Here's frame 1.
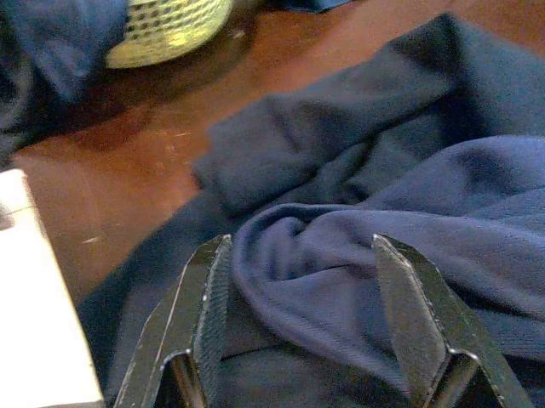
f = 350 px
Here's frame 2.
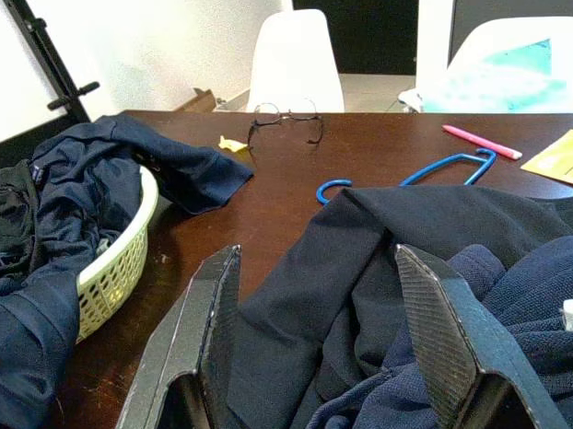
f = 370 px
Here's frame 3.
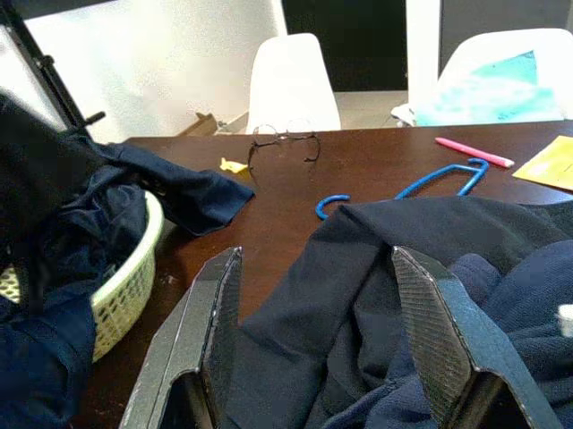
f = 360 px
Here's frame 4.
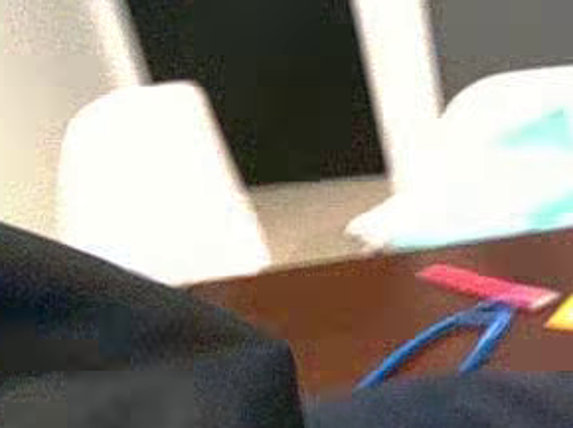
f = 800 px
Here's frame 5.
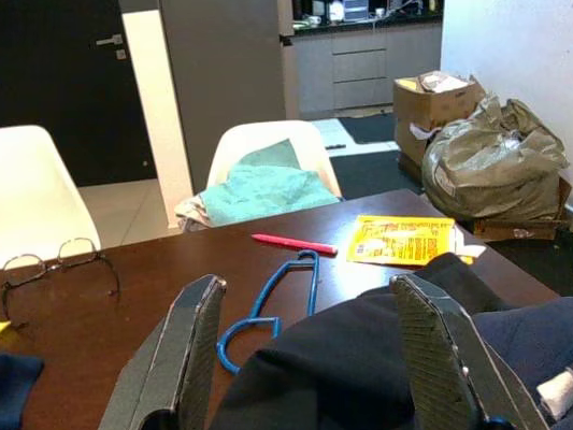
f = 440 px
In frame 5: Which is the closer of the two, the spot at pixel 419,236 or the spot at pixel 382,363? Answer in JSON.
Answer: {"result": "spot at pixel 382,363"}
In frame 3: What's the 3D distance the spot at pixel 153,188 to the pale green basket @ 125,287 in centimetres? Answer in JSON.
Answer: {"result_cm": 17.0}
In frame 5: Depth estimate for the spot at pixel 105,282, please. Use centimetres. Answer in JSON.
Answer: {"result_cm": 58.7}
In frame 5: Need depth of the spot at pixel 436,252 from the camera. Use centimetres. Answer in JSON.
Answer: {"result_cm": 55.9}
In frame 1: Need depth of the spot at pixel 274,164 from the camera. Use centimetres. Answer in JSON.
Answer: {"result_cm": 25.2}
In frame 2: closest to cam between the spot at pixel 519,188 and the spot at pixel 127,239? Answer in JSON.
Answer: {"result": "spot at pixel 127,239"}
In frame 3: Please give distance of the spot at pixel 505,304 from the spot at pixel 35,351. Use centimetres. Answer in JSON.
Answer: {"result_cm": 31.3}
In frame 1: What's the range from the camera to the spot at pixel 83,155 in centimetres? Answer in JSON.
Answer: {"result_cm": 30.3}
